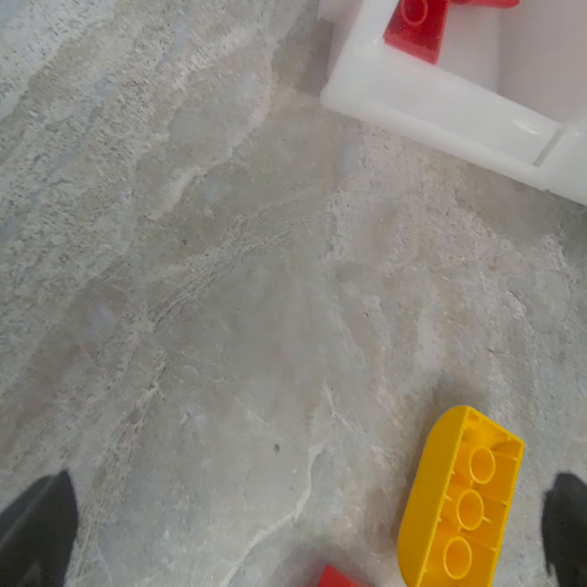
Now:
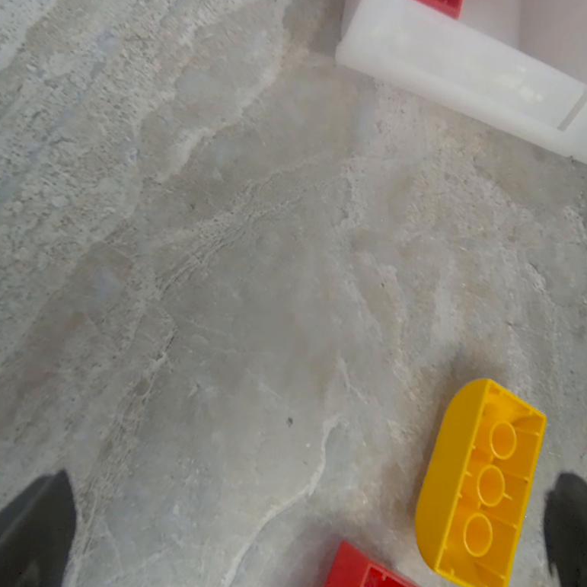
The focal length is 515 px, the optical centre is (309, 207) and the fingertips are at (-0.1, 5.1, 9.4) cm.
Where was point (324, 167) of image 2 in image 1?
[311, 202]
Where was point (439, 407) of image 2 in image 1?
[422, 433]
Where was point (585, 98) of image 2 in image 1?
[558, 136]
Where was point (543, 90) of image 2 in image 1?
[517, 128]
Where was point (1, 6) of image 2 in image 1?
[6, 56]
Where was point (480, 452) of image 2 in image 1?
[459, 477]
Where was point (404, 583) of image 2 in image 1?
out of view
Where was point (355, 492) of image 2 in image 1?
[339, 516]
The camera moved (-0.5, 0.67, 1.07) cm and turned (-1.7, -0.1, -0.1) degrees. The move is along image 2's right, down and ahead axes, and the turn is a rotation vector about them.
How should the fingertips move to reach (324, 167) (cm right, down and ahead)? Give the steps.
Same point in image 1: (311, 202)
Lens distortion: small, but non-square pixels can throw off triangulation
Estimated depth ≈ 21.0 cm
Right of the camera = (x − centre x) × depth / focal length = (324 − 309) × 21.0 / 515 = 0.6 cm
Down from the camera = (y − centre y) × depth / focal length = (167 − 207) × 21.0 / 515 = -1.6 cm
Offset = (right, down, depth) − fingertips = (0.6, -1.6, 21.0) − (-0.1, 5.1, 9.4) = (0.7, -6.7, 11.6) cm
Would closing now pinch that exact spot? no
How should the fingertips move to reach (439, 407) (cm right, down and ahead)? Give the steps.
Same point in image 1: (422, 433)
Lens distortion: small
Corrected for the turn = (422, 433) rotated by (1.7, 0.1, 0.1) degrees = (421, 415)
Disparity in x = 421 − 439 = -18 px
Pixels from centre = 421 − 309 = 112 px
Depth = (focal length × move right − pixels from centre × move ahead) / disparity = (515 × (-0.5) − 112 × 1.07) / (-18) = (-257.5 − 119.84) / (-18) = -377.34 / (-18) = 21.0 cm
Right of the camera ≈ 5.3 cm
Down from the camera ≈ 7.6 cm
Offset = (right, down, depth) − fingertips = (5.3, 7.6, 21.0) − (-0.1, 5.1, 9.4) = (5.4, 2.5, 11.6) cm
Would closing now pinch that exact spot? no
